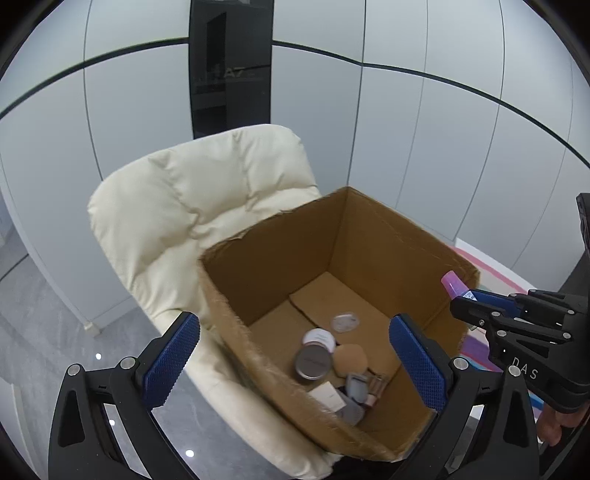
Question: Could you tell me how far apart the surface at (289, 253) and the surface at (146, 334) really are (centimeters)? Digits only.
Answer: 83.4

Question: The surface at (364, 98) and the surface at (319, 283): distance (centimeters)? Digits only.
Answer: 135.1

Question: The surface at (344, 137) vs the surface at (289, 253), which is nearer the lens?
Answer: surface at (289, 253)

Question: Of the surface at (369, 222) and the surface at (319, 283), which one is farther from the camera?
Answer: surface at (319, 283)

Question: How far are the surface at (190, 246) and the surface at (369, 222) from each other (centimeters)? Digits only.
Answer: 33.5

Question: Determine whether the surface at (364, 98) is positioned at a distance of less than 200 cm from the camera. Write 1 for yes and 0 for no.
Answer: 1

Question: Who's farther from the camera here, the surface at (146, 334) or the surface at (190, 246)?
Answer: surface at (146, 334)

